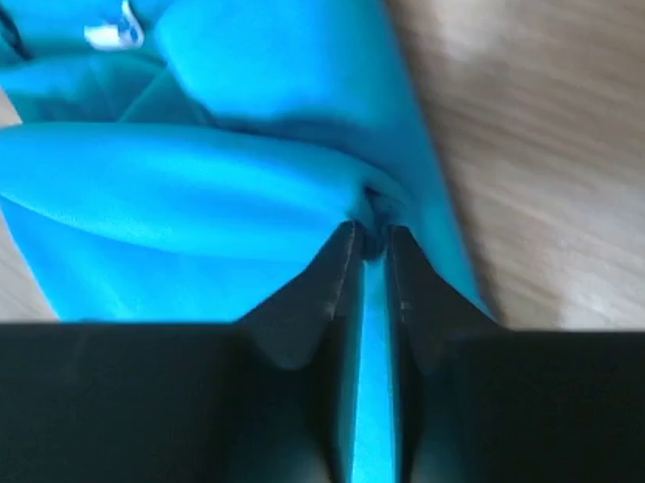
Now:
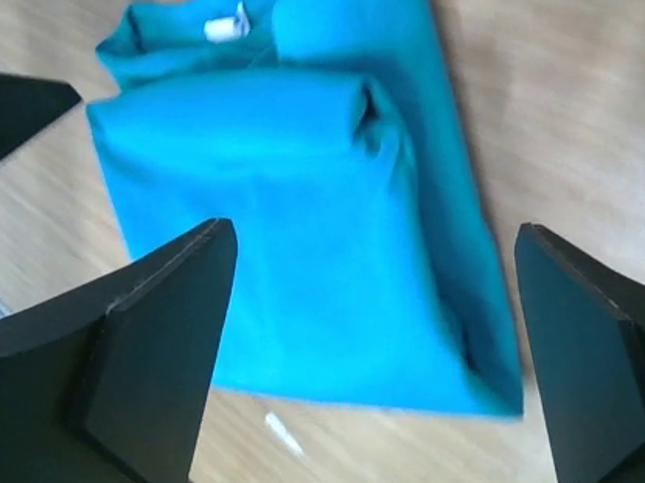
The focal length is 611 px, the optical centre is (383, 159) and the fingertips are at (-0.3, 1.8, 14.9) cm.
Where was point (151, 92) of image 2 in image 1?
[25, 134]
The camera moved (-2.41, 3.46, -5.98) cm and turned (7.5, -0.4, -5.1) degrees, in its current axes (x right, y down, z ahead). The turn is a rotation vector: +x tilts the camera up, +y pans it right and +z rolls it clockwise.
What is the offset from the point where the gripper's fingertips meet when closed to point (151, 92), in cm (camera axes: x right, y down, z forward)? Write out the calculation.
Match in image 1: (25, 134)
Lens distortion: small
With the camera's turn undone = (25, 134) rotated by (-7.5, 0.4, 5.1) degrees = (31, 182)
Parallax in x = 31 - 151 = -120 px
Pixels from centre = 31 - 383 = -352 px
Depth = (focal length * move right - pixels from centre * move ahead) / parallax = (611 * (-2.41) - (-352) * (-5.98)) / (-120) = (-1472.51 - 2104.96) / (-120) = -3577.47 / (-120) = 29.8 cm
Right of the camera = (x - centre x) * depth / focal length = (151 - 383) * 29.8 / 611 = -11.3 cm
Down from the camera = (y - centre y) * depth / focal length = (92 - 159) * 29.8 / 611 = -3.3 cm
From the fingertips = (right, down, depth) - fingertips = (-11.3, -3.3, 29.8) - (-0.3, 1.8, 14.9) = (-11.0, -5.1, 14.9) cm
Is that point where the fingertips would close? no
